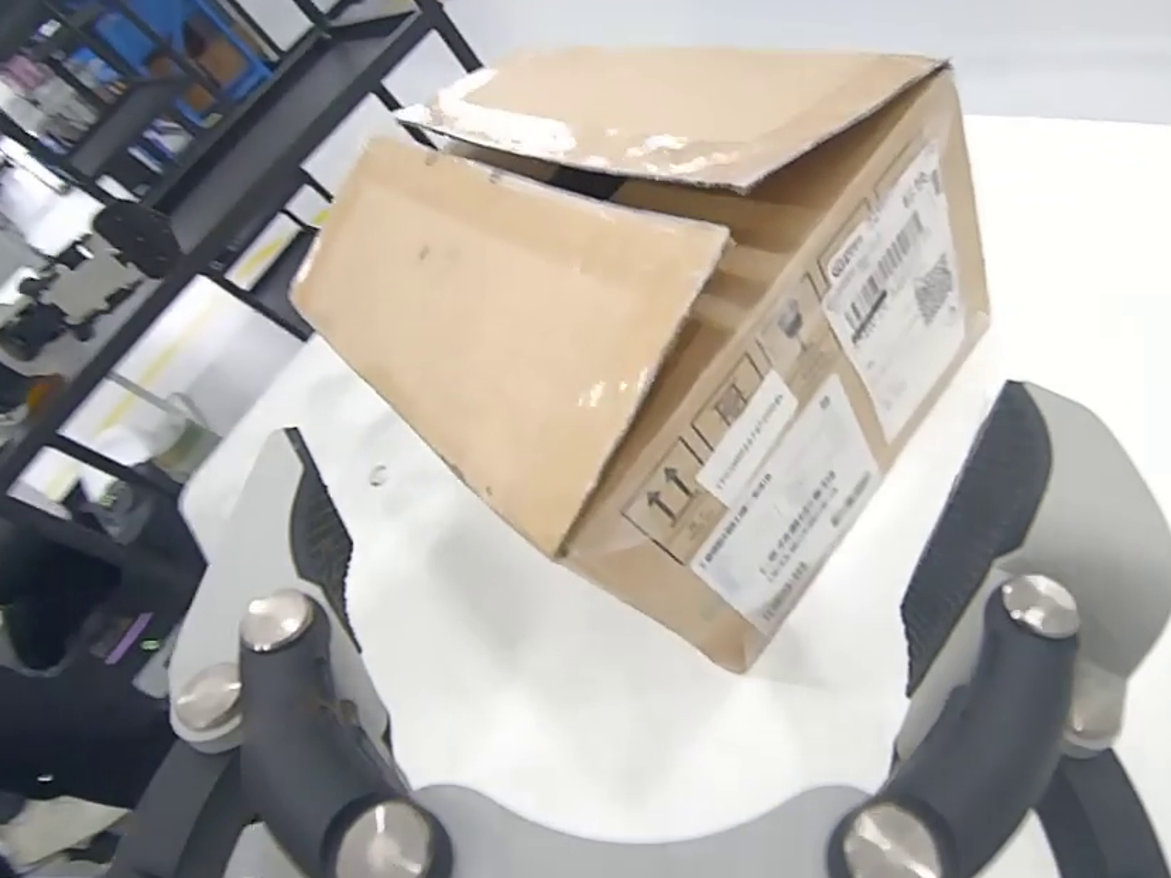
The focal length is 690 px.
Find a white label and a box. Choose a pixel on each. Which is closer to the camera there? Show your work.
White label: pixel (814, 483), depth: about 30.4 cm
Box: pixel (670, 301), depth: about 22.1 cm
Comparison: 22.1 < 30.4
Closer to the camera: box
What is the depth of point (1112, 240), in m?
0.365
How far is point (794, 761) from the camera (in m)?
0.302
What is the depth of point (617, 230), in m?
0.248
